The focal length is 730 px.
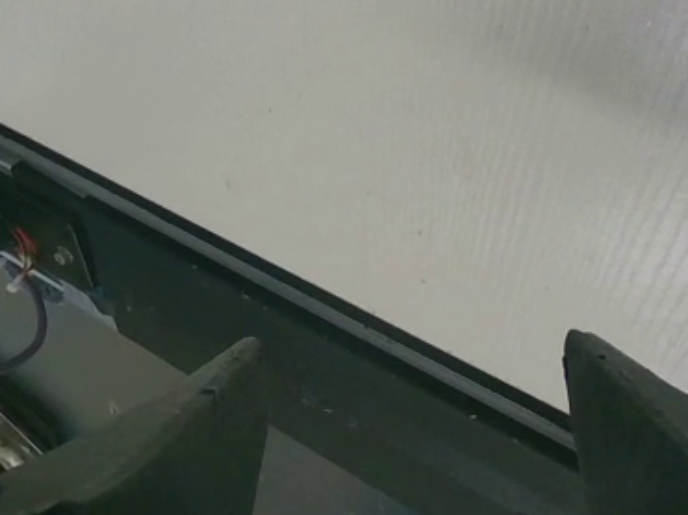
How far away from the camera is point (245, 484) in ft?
0.43

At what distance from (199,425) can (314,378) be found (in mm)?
337

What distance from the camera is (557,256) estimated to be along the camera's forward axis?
0.906 ft

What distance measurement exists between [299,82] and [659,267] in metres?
0.16

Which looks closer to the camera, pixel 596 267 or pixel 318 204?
pixel 596 267

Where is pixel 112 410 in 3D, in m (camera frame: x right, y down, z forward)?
(-0.216, 0.143, 0.703)

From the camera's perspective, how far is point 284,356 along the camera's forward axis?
44.4cm

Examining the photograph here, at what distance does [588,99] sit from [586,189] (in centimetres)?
3.5

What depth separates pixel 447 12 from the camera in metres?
0.24

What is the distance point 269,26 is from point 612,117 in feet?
0.46

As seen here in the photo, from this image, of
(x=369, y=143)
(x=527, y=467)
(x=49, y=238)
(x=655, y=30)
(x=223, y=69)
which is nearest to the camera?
(x=655, y=30)

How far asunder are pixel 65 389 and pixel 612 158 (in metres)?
0.65

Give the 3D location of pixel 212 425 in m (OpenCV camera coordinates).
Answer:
(-0.020, 0.025, 0.112)

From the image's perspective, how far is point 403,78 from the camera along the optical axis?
0.27 metres

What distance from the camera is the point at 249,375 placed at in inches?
5.28

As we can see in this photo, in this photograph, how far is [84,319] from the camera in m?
0.60

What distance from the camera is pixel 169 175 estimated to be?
403 mm

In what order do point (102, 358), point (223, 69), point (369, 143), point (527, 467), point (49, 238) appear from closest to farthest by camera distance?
point (369, 143)
point (223, 69)
point (527, 467)
point (49, 238)
point (102, 358)

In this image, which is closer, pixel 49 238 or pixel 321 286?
pixel 321 286

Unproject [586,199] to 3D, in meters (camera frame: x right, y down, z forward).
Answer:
(0.087, -0.021, 0.252)

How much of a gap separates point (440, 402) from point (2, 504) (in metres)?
0.32

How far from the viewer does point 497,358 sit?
1.101 ft

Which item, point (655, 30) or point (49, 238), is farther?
point (49, 238)
